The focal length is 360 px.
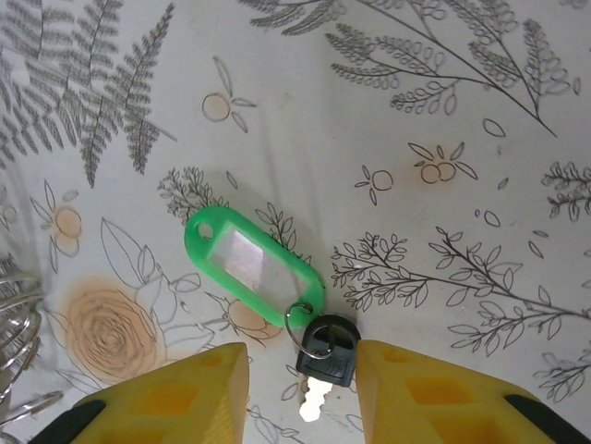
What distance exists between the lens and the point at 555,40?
0.279ft

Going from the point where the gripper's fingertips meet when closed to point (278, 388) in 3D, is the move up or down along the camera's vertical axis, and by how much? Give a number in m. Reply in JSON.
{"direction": "down", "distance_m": 0.020}

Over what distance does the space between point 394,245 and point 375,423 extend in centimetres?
4.6

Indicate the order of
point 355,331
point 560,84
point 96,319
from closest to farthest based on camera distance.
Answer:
1. point 560,84
2. point 355,331
3. point 96,319

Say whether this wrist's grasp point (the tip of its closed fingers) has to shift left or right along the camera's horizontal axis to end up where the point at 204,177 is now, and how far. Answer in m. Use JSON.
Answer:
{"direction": "left", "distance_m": 0.030}

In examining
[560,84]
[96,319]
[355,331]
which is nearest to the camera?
[560,84]

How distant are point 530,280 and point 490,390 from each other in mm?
46

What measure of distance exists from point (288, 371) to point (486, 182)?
0.271 feet

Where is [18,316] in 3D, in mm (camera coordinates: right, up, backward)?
(-107, -36, -136)

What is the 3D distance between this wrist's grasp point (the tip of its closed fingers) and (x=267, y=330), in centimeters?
2.5

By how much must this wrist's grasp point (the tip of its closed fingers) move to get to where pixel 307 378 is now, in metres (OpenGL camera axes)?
(0.002, -0.015, -0.023)

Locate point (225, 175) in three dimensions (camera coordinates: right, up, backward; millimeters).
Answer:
(-22, 14, -108)

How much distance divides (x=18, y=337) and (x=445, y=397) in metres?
0.153

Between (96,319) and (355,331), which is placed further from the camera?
(96,319)

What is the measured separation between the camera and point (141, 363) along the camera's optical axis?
0.129 m

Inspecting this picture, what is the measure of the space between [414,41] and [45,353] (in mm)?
166

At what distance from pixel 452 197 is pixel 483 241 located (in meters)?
0.015

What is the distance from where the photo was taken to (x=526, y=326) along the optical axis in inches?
3.93

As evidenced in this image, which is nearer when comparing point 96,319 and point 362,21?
point 362,21

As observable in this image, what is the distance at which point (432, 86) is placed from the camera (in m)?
0.092

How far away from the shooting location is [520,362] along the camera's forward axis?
102 mm

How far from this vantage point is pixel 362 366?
0.284 feet

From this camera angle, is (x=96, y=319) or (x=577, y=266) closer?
(x=577, y=266)

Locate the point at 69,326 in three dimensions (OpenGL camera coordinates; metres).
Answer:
(-0.085, -0.039, -0.132)

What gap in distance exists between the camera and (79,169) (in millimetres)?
118

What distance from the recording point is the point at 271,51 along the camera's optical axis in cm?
9.9

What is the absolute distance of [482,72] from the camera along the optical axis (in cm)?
9.0
